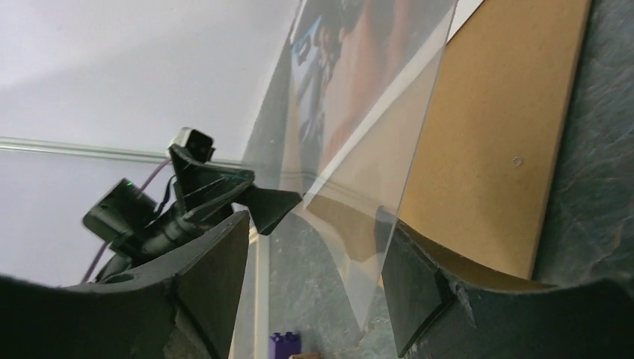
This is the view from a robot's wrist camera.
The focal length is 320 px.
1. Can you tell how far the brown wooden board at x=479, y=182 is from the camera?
~155 mm
